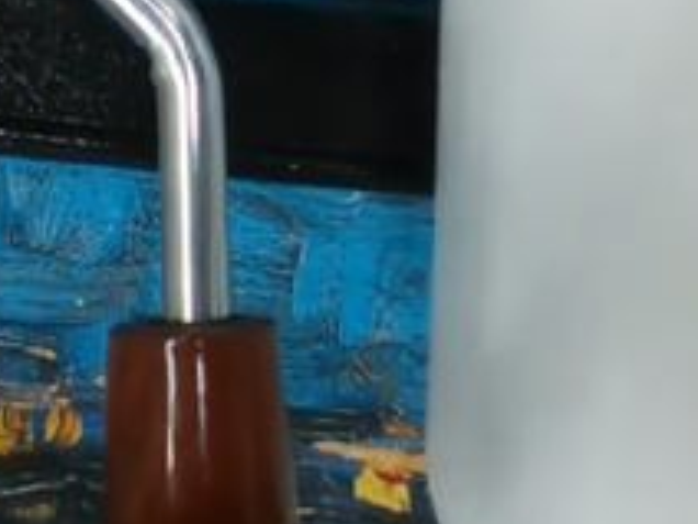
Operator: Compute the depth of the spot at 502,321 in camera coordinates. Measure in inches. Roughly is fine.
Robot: 11 in
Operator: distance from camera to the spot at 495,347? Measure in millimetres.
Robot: 286 mm
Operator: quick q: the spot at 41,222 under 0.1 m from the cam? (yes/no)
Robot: no
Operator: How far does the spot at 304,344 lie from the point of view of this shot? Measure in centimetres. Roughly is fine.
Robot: 37 cm
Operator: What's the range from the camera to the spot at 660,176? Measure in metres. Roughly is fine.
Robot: 0.25 m
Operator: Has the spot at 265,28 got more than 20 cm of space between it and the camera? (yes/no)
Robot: yes
